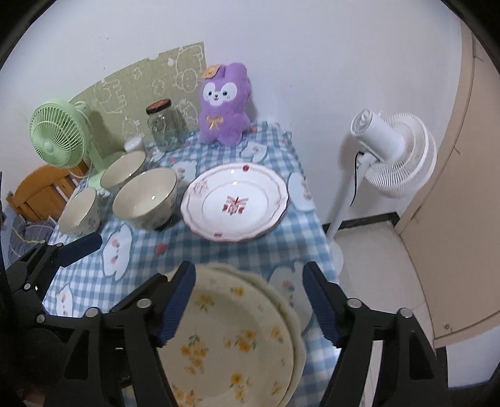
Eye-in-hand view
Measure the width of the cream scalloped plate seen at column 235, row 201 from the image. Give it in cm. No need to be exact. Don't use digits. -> seventeen centimetres
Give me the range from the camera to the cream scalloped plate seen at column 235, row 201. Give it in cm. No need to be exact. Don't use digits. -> thirty-four centimetres
